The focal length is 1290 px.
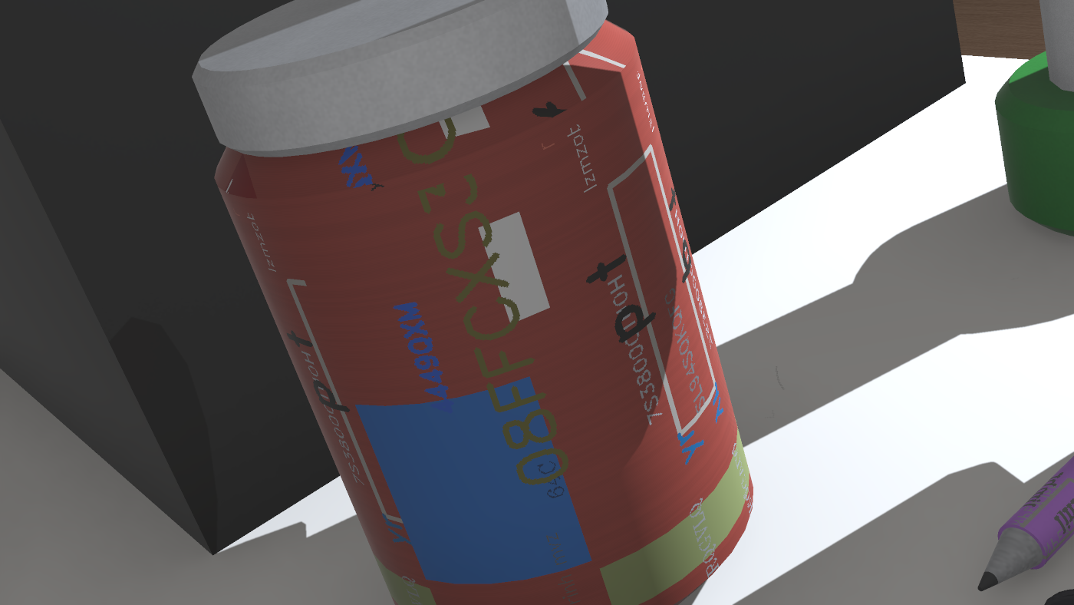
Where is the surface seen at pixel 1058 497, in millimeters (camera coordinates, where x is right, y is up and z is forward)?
(93, -35, 231)

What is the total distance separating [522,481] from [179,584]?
4.90 inches

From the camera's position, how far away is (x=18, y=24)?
10.54 inches

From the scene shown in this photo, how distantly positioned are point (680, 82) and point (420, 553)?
0.187 metres

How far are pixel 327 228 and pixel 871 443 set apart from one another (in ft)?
0.440

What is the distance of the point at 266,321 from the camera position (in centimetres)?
31.3

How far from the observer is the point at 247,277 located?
0.308 metres

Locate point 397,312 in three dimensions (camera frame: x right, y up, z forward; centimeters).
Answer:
(-2.3, -0.2, 21.0)

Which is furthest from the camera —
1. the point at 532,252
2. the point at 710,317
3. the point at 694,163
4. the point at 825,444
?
the point at 694,163

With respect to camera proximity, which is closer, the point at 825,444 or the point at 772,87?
the point at 825,444

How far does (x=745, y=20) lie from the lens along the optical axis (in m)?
0.386

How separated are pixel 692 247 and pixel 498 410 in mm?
185

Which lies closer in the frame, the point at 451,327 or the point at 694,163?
the point at 451,327

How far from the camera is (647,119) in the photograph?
0.737 feet

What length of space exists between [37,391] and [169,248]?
159 millimetres

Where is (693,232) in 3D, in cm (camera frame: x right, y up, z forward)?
(4.7, 2.1, 38.9)

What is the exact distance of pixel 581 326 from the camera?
0.706 ft

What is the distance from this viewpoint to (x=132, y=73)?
0.283 metres

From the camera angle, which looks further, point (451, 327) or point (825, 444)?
point (825, 444)

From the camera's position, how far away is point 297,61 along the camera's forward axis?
199 millimetres

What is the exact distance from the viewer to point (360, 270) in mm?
208

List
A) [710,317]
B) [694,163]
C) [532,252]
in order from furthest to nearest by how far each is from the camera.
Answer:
[694,163]
[710,317]
[532,252]

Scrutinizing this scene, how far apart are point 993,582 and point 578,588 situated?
0.072 m
